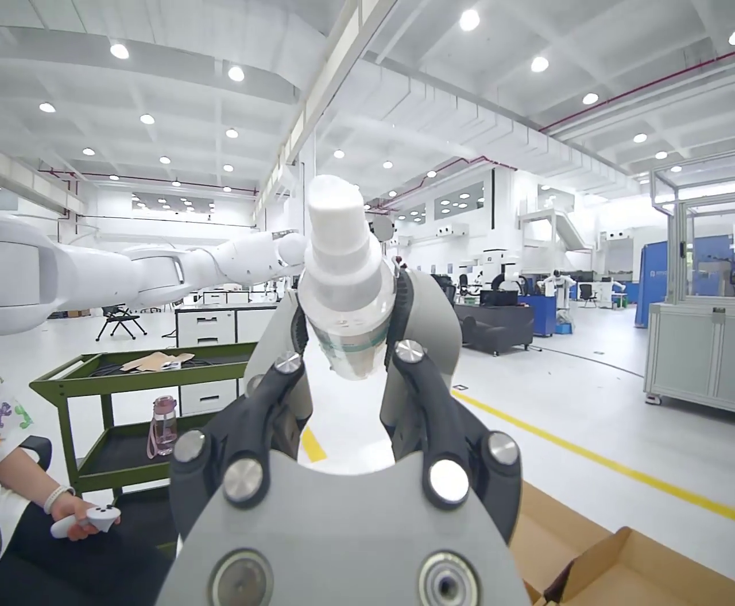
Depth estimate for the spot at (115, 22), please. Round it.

2.5 m

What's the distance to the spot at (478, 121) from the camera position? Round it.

3.9 m

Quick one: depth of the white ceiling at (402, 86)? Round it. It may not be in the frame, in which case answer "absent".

3.3 m

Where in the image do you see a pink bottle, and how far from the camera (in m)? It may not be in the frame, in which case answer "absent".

(162, 425), 1.0 m

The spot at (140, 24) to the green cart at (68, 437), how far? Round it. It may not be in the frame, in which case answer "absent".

4.0 m

